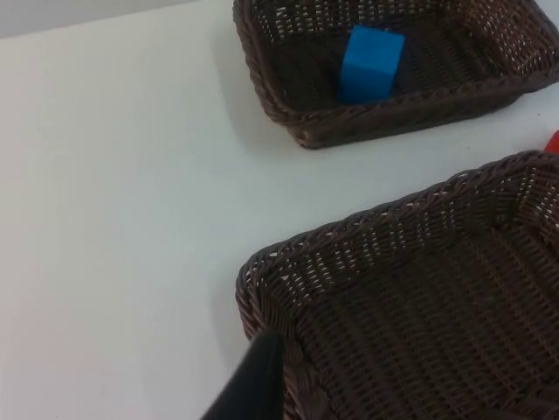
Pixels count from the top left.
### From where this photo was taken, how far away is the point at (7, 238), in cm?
47.0cm

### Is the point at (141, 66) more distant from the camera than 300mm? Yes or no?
yes

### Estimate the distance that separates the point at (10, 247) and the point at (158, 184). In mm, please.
136mm

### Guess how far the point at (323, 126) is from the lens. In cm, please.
45.7cm

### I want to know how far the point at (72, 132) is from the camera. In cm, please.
53.5cm

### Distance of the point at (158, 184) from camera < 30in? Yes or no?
yes

